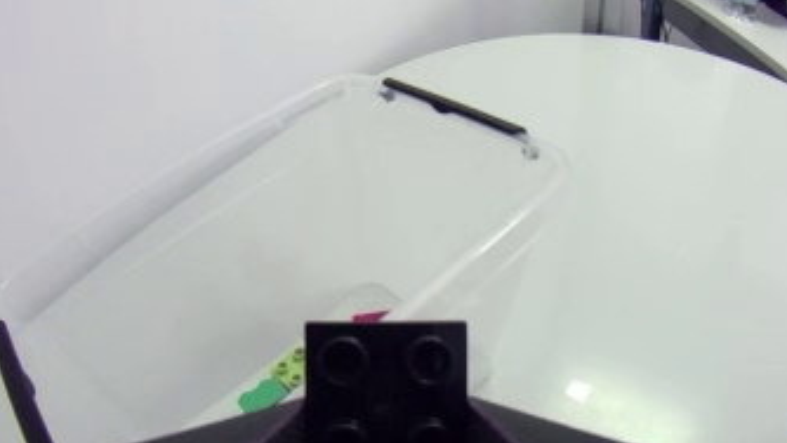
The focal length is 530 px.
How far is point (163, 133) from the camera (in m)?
0.535
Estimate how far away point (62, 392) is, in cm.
27.8
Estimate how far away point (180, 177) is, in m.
0.298
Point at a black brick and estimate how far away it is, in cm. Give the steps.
Pixel: (387, 397)
Endpoints: (305, 400), (467, 400)
Size in the image = 467 - 305 = 162 px
True size ≈ 3.0 cm
Depth = focal length · true size / size in the image = 530 · 3.0 / 162 = 9.8 cm
